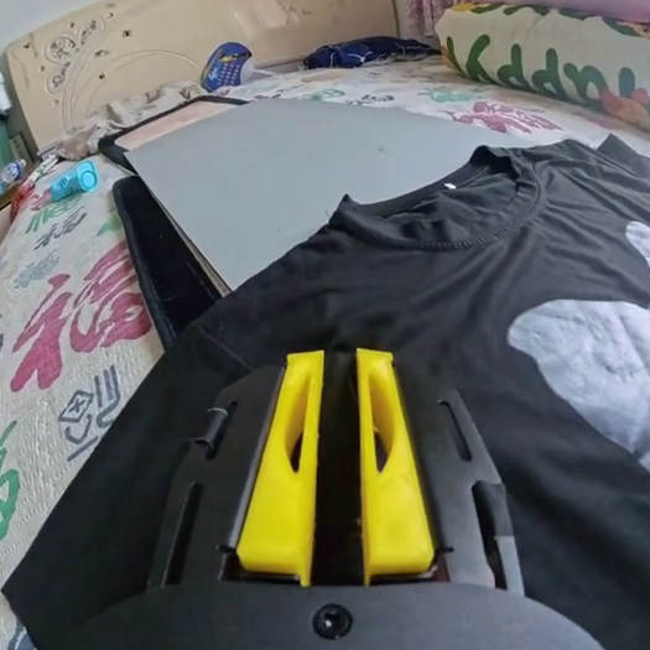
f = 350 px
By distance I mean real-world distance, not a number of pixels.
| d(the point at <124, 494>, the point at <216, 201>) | 30.2cm. |
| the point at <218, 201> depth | 35.1cm. |
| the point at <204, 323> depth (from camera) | 20.2cm. |
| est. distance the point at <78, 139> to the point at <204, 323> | 116.1cm. |
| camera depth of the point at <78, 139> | 87.2cm. |
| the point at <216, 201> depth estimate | 35.3cm. |
